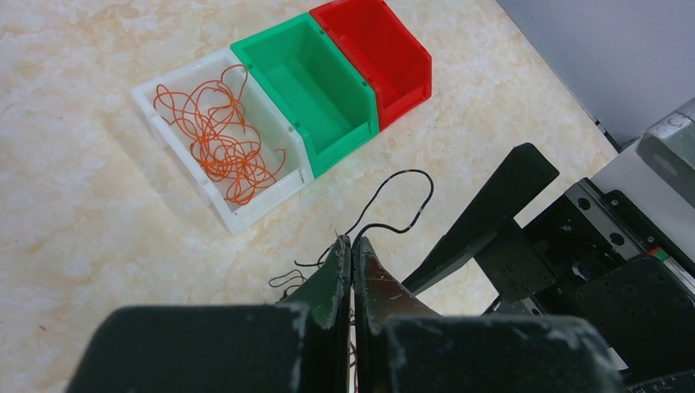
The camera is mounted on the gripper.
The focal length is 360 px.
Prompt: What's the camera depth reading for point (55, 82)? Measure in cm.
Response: 41.2 cm.

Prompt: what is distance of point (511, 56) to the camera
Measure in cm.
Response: 68.9 cm.

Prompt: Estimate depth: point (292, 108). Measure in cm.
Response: 49.9 cm.

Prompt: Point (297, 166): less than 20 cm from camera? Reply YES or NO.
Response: NO.

